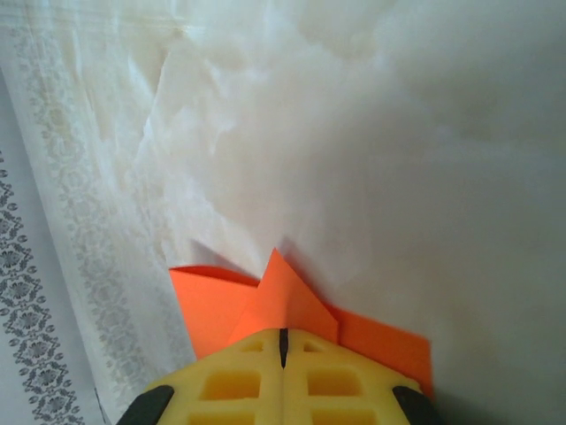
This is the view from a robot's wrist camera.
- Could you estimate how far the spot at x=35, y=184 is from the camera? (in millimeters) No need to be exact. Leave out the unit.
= 628
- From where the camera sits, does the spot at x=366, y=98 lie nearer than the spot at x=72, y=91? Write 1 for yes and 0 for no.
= 1
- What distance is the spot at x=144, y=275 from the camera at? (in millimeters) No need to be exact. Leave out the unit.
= 198
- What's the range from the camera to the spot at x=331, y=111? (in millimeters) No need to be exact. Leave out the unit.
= 66
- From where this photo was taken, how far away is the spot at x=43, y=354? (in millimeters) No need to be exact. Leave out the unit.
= 648
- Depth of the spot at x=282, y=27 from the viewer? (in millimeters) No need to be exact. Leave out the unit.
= 70
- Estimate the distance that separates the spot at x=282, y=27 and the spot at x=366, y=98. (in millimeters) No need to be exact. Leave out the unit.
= 25
